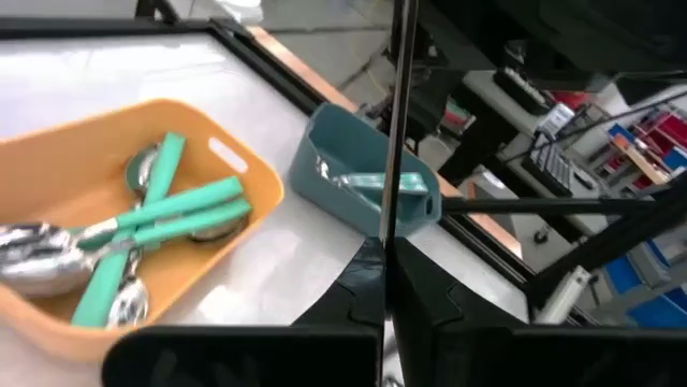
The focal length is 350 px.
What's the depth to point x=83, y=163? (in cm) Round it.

27 centimetres

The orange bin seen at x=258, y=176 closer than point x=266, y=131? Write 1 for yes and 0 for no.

1

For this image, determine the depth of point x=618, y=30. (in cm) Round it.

8 centimetres

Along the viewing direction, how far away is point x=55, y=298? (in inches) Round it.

9 inches

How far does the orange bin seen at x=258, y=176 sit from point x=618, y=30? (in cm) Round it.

29 centimetres

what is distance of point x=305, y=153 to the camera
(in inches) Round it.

16 inches

